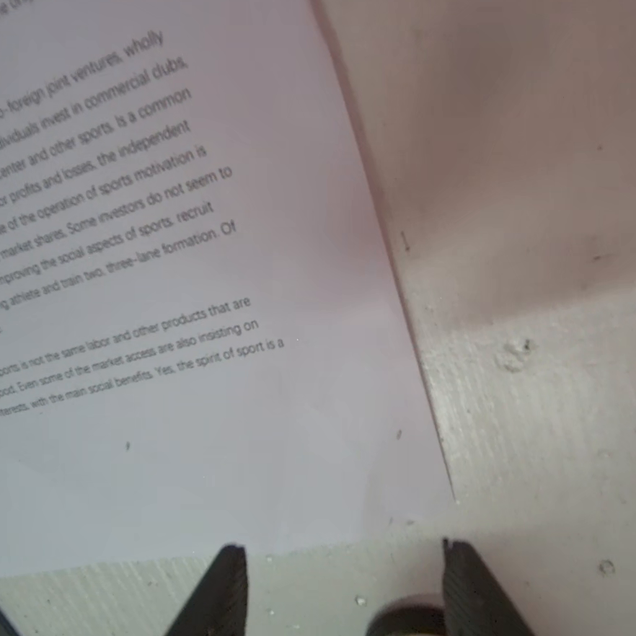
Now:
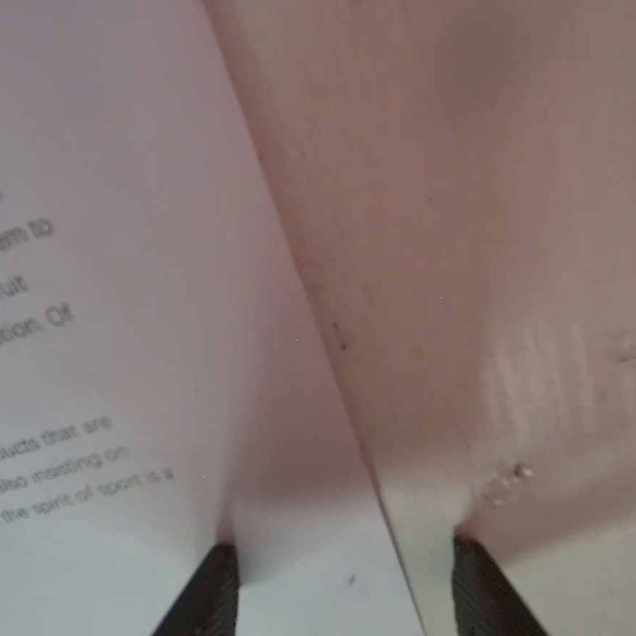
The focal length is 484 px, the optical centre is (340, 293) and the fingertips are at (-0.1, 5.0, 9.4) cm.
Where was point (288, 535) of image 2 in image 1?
[354, 393]
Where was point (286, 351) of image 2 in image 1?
[362, 253]
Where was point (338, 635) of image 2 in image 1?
[388, 482]
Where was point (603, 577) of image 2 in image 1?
[594, 437]
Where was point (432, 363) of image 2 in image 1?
[461, 261]
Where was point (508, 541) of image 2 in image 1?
[518, 401]
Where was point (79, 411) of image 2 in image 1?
[232, 293]
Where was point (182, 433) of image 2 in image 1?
[292, 312]
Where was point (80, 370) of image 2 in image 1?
[236, 264]
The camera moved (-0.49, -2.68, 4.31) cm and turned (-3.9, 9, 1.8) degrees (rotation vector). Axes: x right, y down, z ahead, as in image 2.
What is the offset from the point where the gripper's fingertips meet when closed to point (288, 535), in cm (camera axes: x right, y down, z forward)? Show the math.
In image 1: (354, 393)
Lens distortion: small
Without the rotation = (354, 393) rotated by (3.9, -9, -1.8) degrees = (281, 360)
Parallax in y = 360 - 535 = -175 px
Pixels from centre = 360 - 293 = 67 px
Depth = (focal length * move down - pixels from centre * move ahead) / parallax = (484 * (-2.68) - 67 * 4.31) / (-175) = (-1297.12 - 288.77) / (-175) = -1585.89 / (-175) = 9.1 cm
Right of the camera: about -1.0 cm
Down from the camera: about 4.3 cm
Offset = (right, down, depth) - fingertips = (-1.0, 4.3, 9.1) - (-0.1, 5.0, 9.4) = (-0.9, -0.7, -0.3) cm
Would the fingertips close on that exact spot? yes
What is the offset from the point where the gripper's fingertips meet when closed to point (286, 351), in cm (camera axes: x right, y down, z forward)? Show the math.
In image 1: (362, 253)
Lens distortion: small
Without the rotation = (362, 253) rotated by (3.9, -9, -1.8) degrees = (284, 220)
Parallax in y = 220 - 351 = -131 px
Pixels from centre = 220 - 293 = -73 px
Depth = (focal length * move down - pixels from centre * move ahead) / parallax = (484 * (-2.68) - (-73) * 4.31) / (-131) = (-1297.12 - (-314.63)) / (-131) = -982.49 / (-131) = 7.5 cm
Right of the camera = (x - centre x) * depth / focal length = (286 - 340) * 7.5 / 484 = -0.8 cm
Down from the camera = (y - centre y) * depth / focal length = (351 - 293) * 7.5 / 484 = 0.9 cm
Offset = (right, down, depth) - fingertips = (-0.8, 0.9, 7.5) - (-0.1, 5.0, 9.4) = (-0.7, -4.1, -1.9) cm
Would the fingertips close on that exact spot? no
